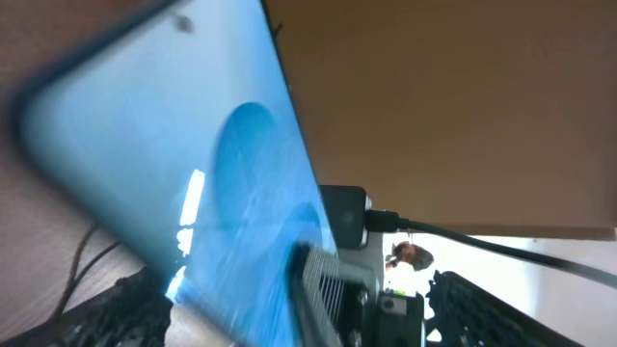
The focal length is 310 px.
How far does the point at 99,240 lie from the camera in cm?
32.9

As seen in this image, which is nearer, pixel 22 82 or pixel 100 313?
pixel 100 313

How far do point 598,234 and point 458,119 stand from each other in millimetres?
438

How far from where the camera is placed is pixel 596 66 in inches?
24.22

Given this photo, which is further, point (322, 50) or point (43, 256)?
point (322, 50)

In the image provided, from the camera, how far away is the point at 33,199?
276mm

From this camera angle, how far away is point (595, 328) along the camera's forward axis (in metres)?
2.571

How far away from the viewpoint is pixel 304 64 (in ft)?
2.627

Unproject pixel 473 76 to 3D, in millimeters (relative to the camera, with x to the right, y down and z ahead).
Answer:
(364, -216, 687)

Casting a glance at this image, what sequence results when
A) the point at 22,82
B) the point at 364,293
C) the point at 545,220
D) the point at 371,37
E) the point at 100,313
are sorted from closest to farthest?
1. the point at 100,313
2. the point at 364,293
3. the point at 22,82
4. the point at 371,37
5. the point at 545,220

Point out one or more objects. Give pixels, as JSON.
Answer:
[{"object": "screen", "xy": [194, 164]}]

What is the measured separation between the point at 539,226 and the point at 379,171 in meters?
0.418

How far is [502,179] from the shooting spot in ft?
2.498

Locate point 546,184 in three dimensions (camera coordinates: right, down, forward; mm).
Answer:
(562, 25, 735)

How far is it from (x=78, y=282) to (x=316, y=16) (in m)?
0.693

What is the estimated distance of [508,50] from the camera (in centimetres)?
64.7

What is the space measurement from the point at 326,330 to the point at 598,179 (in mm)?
862

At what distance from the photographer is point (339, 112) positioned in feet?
2.701
